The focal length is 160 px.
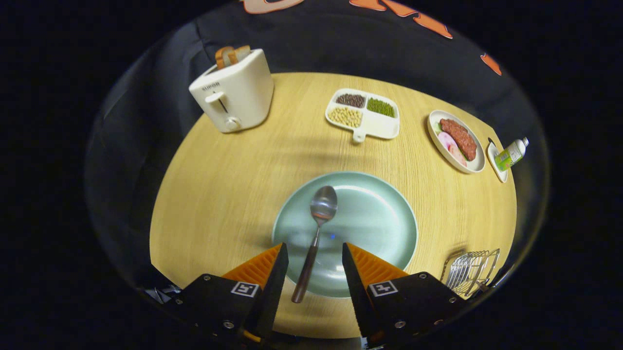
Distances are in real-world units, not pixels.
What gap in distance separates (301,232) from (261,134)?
23.6 centimetres

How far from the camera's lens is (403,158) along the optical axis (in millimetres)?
272

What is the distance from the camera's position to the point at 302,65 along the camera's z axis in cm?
48.4

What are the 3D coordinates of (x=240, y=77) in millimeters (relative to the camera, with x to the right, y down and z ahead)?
(-119, -191, 179)

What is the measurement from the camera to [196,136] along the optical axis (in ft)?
1.059

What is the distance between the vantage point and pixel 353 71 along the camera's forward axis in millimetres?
459

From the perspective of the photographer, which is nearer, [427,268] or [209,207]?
[427,268]

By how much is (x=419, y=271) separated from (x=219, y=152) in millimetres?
467

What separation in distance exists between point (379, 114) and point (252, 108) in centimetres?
26.9

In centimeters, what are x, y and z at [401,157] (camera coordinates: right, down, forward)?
(16.6, -5.3, 27.3)

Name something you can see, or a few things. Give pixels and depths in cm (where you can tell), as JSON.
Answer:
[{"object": "toaster", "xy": [233, 95], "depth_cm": 20.7}, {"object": "table", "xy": [233, 194], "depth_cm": 25.5}, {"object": "wire cutlery holder", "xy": [471, 271]}, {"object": "plate", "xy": [384, 229], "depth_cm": 21.3}]

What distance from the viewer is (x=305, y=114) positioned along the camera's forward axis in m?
0.328

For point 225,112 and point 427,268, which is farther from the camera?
point 225,112

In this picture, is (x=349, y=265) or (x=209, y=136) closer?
(x=349, y=265)

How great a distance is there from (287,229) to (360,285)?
148mm

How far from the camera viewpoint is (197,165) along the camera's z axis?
28.5 centimetres

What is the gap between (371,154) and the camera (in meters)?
0.278

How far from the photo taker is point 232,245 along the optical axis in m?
0.218
